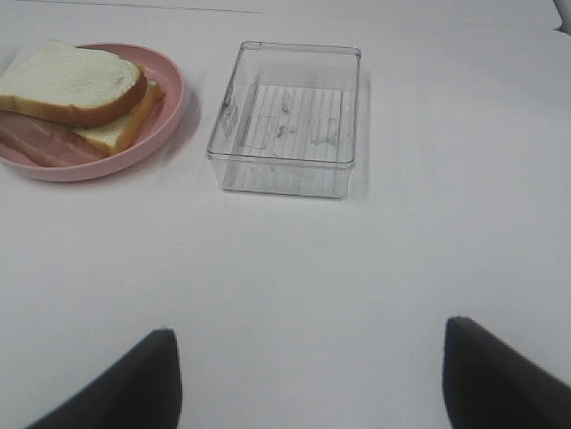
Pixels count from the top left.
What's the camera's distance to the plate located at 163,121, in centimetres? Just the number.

52.9

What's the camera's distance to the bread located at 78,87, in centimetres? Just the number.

49.2

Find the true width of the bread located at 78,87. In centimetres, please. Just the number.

13.0

